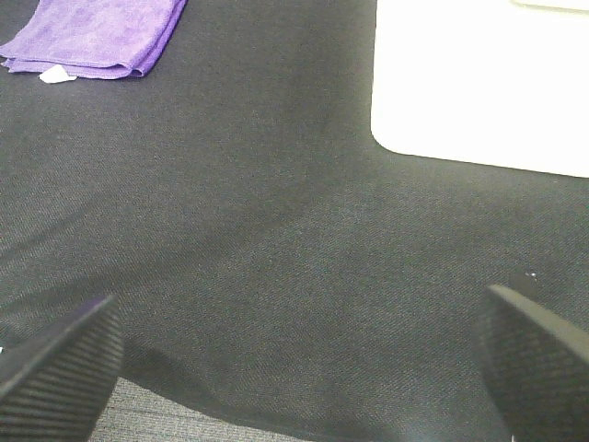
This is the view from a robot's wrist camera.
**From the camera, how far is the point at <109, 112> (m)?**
~0.478 m

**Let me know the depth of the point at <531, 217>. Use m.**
~0.392 m

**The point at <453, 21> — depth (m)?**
~0.307 m

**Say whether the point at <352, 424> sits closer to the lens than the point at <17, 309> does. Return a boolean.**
true

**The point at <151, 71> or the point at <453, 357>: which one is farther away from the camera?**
the point at <151, 71>

